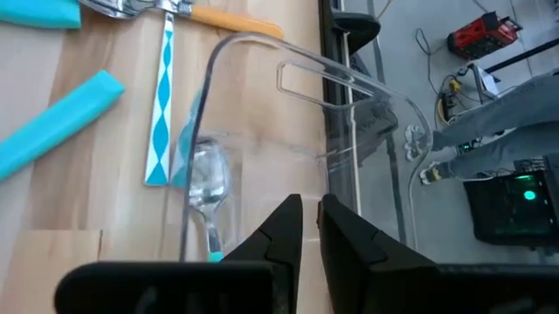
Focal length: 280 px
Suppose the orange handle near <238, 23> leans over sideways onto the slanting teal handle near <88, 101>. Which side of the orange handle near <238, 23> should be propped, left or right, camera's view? left
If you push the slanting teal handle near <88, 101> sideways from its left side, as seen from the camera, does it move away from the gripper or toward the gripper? toward the gripper
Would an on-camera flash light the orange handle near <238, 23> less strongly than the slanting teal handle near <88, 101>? yes
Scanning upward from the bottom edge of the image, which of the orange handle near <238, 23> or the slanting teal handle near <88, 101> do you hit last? the orange handle
